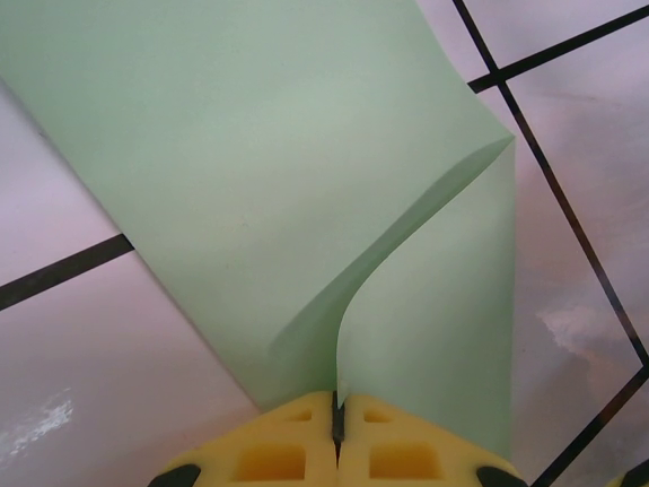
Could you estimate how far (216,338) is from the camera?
0.091 meters

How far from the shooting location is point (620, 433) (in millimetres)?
125

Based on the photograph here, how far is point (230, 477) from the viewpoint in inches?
2.48

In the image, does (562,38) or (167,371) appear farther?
(562,38)

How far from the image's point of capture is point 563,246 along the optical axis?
0.428ft

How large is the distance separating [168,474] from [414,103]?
0.103 metres

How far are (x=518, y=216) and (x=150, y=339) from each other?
10.1cm

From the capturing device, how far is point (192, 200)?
3.74 inches

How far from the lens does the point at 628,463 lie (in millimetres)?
124

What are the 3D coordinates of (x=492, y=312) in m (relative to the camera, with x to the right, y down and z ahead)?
(0.044, 0.018, 0.114)

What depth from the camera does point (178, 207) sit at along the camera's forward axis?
9.4cm

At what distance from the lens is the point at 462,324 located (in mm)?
110

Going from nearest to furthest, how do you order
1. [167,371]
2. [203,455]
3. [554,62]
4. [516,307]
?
[203,455]
[167,371]
[516,307]
[554,62]

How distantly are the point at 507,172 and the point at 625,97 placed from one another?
0.067 meters

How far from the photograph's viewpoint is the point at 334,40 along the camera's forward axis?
11.5 cm

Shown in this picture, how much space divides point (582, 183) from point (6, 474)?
0.160 m

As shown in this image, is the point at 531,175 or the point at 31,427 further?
the point at 531,175

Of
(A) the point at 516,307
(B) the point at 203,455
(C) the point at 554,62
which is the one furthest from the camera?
(C) the point at 554,62

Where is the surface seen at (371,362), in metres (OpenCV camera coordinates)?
(0.011, 0.027, 0.099)

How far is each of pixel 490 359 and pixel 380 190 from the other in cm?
5.1

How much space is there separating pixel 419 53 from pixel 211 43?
2.24 inches

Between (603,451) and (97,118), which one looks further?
(603,451)

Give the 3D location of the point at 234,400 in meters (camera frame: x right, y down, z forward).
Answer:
(-0.018, 0.032, 0.090)
